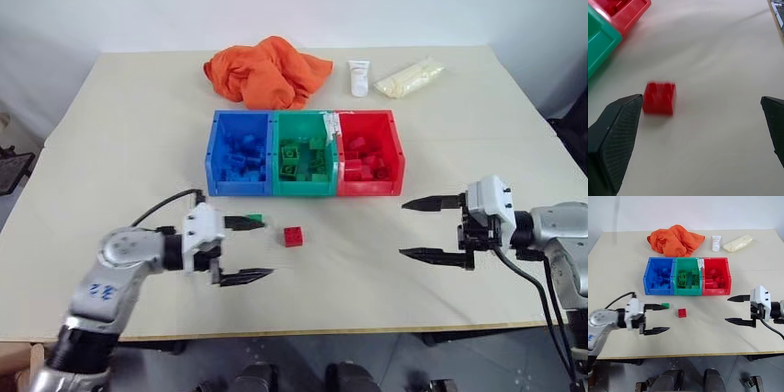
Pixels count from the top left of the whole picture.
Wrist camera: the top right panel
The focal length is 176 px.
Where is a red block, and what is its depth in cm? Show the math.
Position in the image: (659, 98)
Edge pixels: (658, 115), (660, 82)
Apparent size = √((660 − 658)² + (115 − 82)²) = 33 px
Actual size ≈ 3.5 cm
Depth = focal length × actual size / apparent size = 176 × 3.5 / 33 = 18.7 cm
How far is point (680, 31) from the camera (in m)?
0.298
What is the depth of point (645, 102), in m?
0.178
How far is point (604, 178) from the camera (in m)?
0.061
